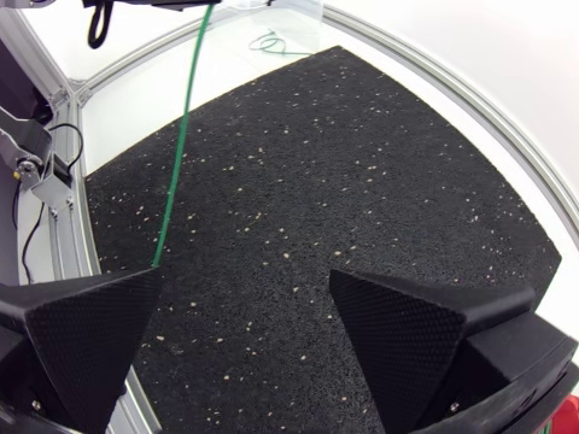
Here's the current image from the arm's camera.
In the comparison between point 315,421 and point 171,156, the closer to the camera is point 315,421.
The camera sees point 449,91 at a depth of 43 centimeters.
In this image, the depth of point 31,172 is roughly 26 centimeters.
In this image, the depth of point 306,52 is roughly 51 centimeters.
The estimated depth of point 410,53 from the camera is 45 centimeters.
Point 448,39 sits 38 centimeters from the camera.
